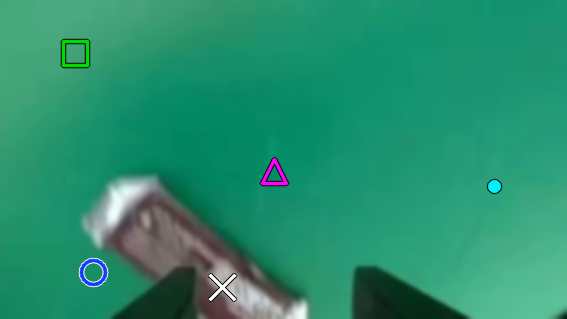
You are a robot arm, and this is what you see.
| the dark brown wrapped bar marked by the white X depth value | 19 centimetres |
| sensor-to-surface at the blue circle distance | 19 centimetres |
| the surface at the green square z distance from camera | 18 centimetres |
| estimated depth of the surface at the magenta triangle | 20 centimetres |
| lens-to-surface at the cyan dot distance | 22 centimetres |
